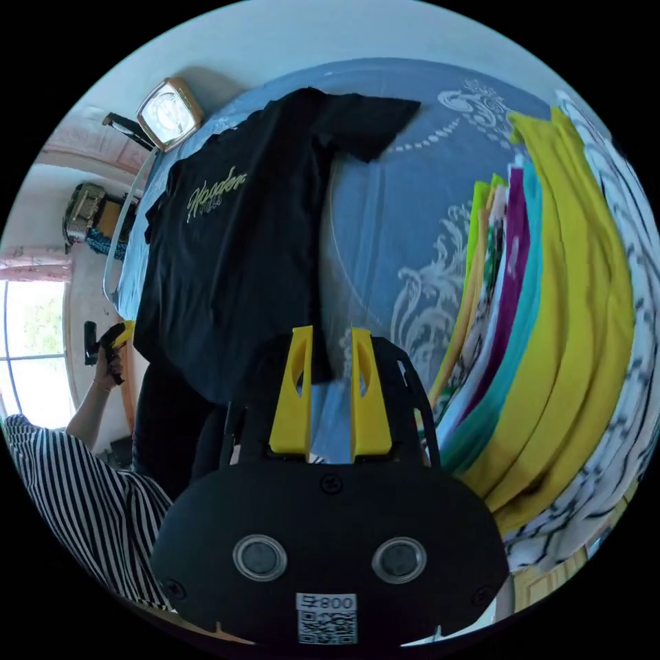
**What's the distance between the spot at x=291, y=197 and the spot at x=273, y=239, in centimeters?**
Best guess: 7.6 cm.

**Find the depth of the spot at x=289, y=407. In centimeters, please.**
Roughly 7.1 cm.

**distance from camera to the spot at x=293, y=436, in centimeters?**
About 6.1 cm from the camera.

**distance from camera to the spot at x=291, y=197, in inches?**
I'd say 10.1 in.

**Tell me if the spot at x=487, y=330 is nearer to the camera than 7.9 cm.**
No

